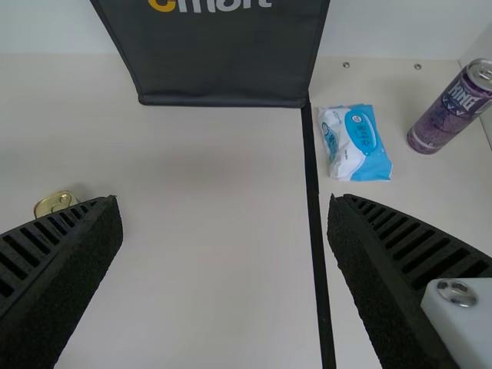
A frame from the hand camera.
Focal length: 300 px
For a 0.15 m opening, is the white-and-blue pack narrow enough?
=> yes
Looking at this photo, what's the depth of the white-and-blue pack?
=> 0.442 m
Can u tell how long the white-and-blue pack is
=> 0.121 m
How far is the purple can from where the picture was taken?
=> 0.387 m
